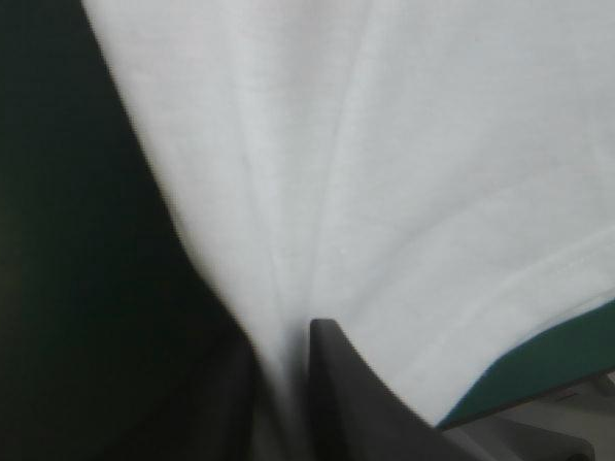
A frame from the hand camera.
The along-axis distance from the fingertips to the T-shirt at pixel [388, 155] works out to 5 cm.
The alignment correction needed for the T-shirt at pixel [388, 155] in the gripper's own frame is 3 cm right and 4 cm up.
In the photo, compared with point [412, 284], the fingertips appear lower.
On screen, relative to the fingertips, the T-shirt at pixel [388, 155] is higher.
